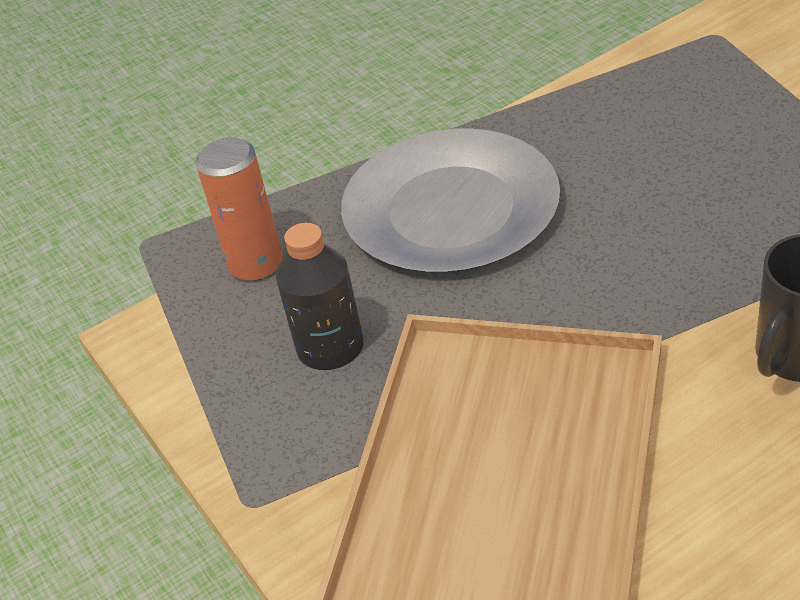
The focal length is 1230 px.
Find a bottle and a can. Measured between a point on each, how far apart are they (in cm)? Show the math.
Bottle: at (318, 300), depth ≈ 100.4 cm
Can: at (239, 208), depth ≈ 108.9 cm
Gap in the image plane ≈ 11.1 cm
Depth gap = 108.9 - 100.4 = 8.5 cm
Total distance = sqrt(gap in the image plane^2 + depth gap^2) = sqrt(11.1^2 + 8.5^2) = 14.0 cm
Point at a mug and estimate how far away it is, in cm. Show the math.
Location: (780, 311)
Opposite edges: (777, 242), (777, 375)
Apparent size = 375 - 242 = 133 px
Real size ≈ 10.5 cm
Distance = focal length * real size / apparent size = 1230 * 10.5 / 133 = 97.1 cm
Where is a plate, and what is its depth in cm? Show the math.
Location: (450, 199)
Opposite edges: (341, 211), (559, 188)
Apparent size = sqrt((559 - 341)^2 + (211 - 188)^2) = 219 px
Real size ≈ 21.0 cm
Distance = focal length * real size / apparent size = 1230 * 21.0 / 219 = 117.9 cm
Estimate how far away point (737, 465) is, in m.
0.94
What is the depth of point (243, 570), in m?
0.95
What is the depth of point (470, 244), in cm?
114.6
